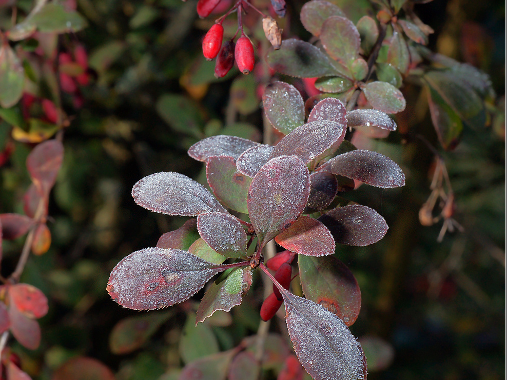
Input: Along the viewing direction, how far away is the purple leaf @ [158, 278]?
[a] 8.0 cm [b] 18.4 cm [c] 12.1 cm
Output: b
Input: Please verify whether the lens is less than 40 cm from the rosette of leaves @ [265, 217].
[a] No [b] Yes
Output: b
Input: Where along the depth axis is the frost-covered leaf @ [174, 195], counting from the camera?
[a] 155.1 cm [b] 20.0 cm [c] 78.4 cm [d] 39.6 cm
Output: b
